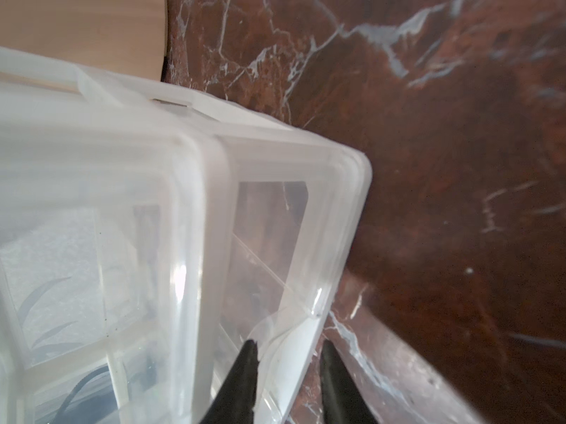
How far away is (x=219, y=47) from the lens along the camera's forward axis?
0.181 meters

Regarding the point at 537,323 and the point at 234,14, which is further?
the point at 234,14

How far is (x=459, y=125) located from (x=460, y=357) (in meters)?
0.072

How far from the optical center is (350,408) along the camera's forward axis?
0.203 ft

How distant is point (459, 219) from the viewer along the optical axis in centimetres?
7.7

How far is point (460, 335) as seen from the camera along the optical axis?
0.080m

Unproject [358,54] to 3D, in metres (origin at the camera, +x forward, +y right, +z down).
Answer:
(0.098, 0.031, -0.060)

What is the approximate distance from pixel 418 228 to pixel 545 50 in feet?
0.177

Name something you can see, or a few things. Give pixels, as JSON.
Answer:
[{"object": "translucent wall", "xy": [295, 256]}]

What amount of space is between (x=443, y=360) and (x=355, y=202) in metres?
0.062

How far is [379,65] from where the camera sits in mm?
92

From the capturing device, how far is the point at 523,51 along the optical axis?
6.3cm

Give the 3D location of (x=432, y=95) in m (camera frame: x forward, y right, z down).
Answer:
(0.079, 0.050, -0.036)

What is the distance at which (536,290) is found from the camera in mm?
65

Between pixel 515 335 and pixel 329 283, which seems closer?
pixel 515 335

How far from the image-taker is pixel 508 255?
2.70 inches

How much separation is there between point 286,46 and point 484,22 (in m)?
0.089
